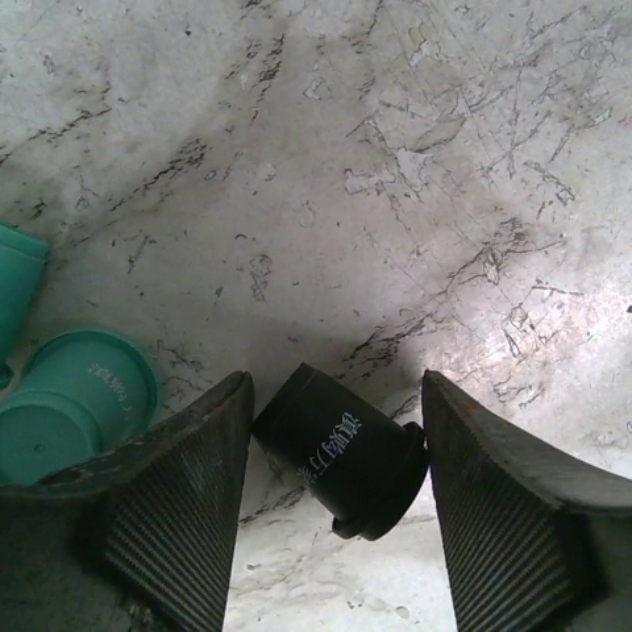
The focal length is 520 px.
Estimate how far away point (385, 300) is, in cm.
15.2
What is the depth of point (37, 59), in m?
0.132
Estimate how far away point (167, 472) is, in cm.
7.9
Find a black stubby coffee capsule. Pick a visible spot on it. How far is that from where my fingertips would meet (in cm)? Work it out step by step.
Where the fingertips would meet: pixel (320, 380), depth ≈ 15.0 cm
Black stubby coffee capsule: pixel (361, 464), depth ≈ 12.7 cm
Ahead = object depth − fingertip depth = 12.7 − 15.0 = -2.3 cm
Right of the fingertips ≈ 1.1 cm
Down from the fingertips ≈ 1.8 cm
Total distance = √(ahead² + right² + down²) = √((-2.3)² + 1.1² + 1.8²) = 3.1 cm
